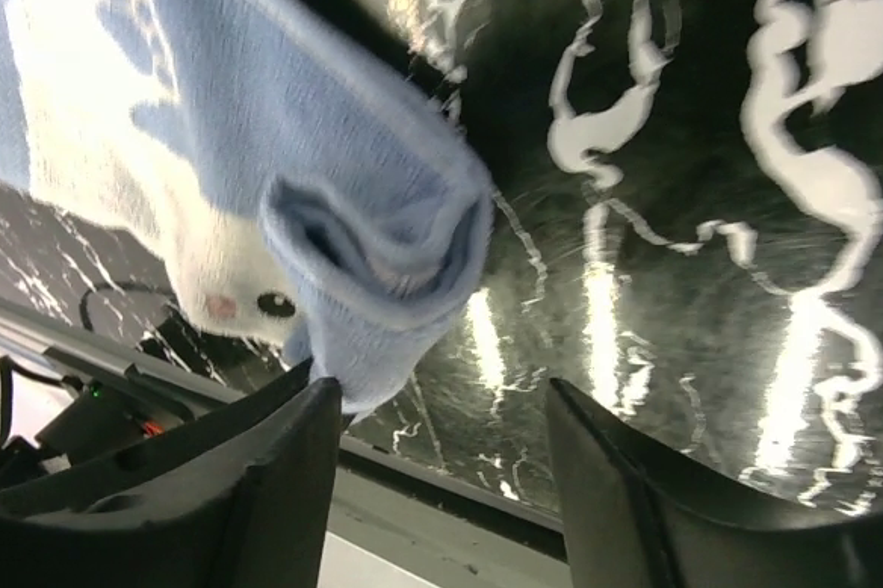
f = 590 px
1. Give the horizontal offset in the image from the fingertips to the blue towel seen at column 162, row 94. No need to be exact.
Left by 0.08 m
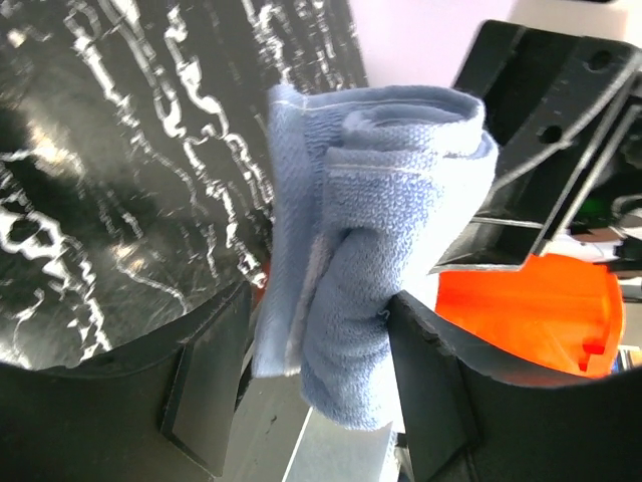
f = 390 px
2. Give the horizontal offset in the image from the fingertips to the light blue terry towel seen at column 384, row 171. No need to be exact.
Right by 0.02 m
